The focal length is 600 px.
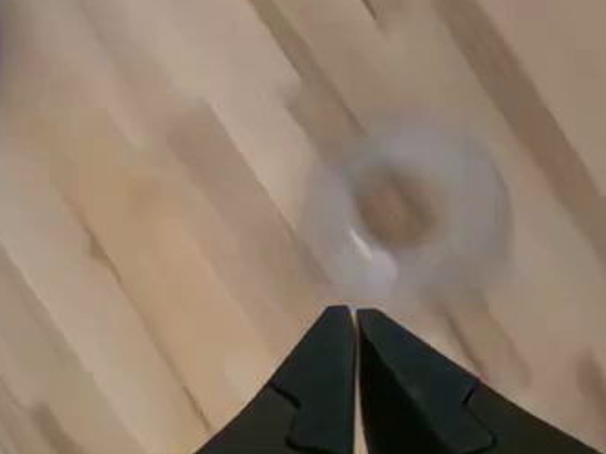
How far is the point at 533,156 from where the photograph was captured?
0.906ft

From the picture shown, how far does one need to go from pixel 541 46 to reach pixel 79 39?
0.221m

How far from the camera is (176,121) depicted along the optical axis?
29.6 centimetres

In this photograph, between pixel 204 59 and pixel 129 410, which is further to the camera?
pixel 129 410

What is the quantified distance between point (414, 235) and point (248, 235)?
0.082 m

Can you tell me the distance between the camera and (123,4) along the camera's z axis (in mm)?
293

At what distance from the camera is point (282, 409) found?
68 mm

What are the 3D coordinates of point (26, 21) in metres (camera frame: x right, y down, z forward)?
(-0.138, -0.103, 0.299)

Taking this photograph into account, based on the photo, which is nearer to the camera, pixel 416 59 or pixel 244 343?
pixel 416 59

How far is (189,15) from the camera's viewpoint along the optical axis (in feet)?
0.950

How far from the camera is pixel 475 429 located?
0.065m

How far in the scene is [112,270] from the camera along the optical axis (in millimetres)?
308

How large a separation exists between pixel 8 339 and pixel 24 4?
174 mm

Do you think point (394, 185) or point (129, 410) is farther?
point (129, 410)

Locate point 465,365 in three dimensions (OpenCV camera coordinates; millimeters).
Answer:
(80, 67, 289)

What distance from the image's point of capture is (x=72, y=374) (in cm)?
31.7

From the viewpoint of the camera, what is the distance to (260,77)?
0.946 feet

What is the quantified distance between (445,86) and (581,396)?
16.1 centimetres

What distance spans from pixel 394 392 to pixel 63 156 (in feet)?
0.876

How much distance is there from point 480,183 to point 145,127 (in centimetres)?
16.5

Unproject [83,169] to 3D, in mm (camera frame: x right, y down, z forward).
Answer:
(-112, -29, 304)
